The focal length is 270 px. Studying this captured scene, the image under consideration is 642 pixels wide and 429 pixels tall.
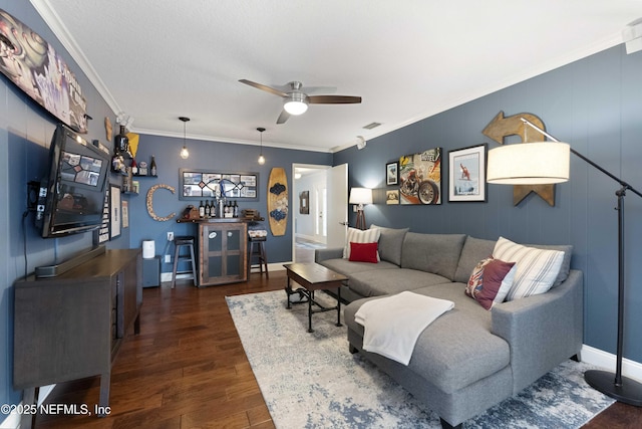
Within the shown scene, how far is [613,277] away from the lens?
6.80ft

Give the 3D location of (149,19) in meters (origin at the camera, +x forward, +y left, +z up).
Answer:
(1.90, 1.19, 1.35)

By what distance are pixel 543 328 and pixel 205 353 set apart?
2563 millimetres

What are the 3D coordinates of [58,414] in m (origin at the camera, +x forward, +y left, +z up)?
(1.66, 1.60, -1.22)

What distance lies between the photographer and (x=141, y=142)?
14.8 feet

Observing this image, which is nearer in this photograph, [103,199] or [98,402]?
[98,402]

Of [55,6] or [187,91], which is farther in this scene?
[187,91]

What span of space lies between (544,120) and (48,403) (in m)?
4.36

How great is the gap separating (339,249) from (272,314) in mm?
1460

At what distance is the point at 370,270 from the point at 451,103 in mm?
2245

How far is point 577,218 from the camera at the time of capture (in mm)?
2268

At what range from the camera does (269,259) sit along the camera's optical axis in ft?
18.0

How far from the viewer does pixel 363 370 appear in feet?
6.77

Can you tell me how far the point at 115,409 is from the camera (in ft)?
5.51

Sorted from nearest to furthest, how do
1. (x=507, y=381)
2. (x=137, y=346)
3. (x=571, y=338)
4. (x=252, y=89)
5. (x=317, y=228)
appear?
(x=507, y=381)
(x=571, y=338)
(x=137, y=346)
(x=252, y=89)
(x=317, y=228)

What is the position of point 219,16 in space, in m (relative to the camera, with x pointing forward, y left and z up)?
(1.85, 0.69, 1.34)

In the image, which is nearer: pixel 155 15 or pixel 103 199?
pixel 155 15

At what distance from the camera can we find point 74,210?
1.85 metres

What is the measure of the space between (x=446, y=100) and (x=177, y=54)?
2917mm

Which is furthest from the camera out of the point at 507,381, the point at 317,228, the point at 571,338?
the point at 317,228

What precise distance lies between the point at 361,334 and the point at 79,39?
3.14 m

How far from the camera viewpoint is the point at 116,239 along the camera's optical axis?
11.8 feet

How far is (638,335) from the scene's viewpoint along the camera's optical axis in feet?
6.41
